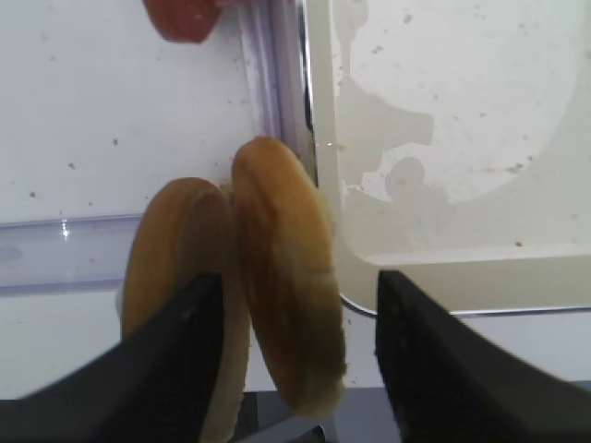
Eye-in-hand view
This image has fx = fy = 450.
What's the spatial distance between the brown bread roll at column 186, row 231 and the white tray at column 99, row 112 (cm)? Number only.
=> 8.6
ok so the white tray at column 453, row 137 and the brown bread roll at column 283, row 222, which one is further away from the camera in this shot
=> white tray
